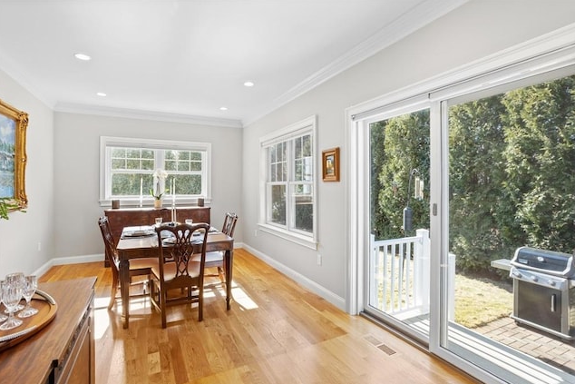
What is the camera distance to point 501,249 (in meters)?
1.95

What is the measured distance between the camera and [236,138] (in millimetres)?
6145

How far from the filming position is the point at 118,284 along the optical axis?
356 cm

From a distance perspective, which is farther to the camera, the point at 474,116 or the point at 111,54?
the point at 111,54

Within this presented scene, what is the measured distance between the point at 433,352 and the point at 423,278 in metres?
0.76

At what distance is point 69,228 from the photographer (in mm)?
4942

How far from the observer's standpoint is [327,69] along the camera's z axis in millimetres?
3287

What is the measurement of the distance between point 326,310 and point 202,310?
1.23 metres

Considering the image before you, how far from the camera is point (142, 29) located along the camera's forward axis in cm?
255

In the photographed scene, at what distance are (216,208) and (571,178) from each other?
5248mm

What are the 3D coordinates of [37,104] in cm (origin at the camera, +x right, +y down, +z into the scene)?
(-337, -118, 414)

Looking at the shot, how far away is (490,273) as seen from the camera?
2.02m

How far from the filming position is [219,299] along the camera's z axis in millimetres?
3479

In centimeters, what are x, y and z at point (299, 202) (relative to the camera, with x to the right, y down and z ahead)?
(17, 15, 425)

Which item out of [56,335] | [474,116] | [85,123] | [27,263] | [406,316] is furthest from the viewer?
[85,123]

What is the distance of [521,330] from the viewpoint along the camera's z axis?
1891 millimetres

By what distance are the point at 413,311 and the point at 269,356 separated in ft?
4.91

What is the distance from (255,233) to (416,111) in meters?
3.72

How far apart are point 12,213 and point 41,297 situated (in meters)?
2.86

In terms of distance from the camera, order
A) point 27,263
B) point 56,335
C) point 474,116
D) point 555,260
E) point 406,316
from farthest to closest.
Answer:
point 27,263, point 406,316, point 474,116, point 555,260, point 56,335

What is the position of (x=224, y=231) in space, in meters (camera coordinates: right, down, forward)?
(-0.84, 0.53, 4.12)
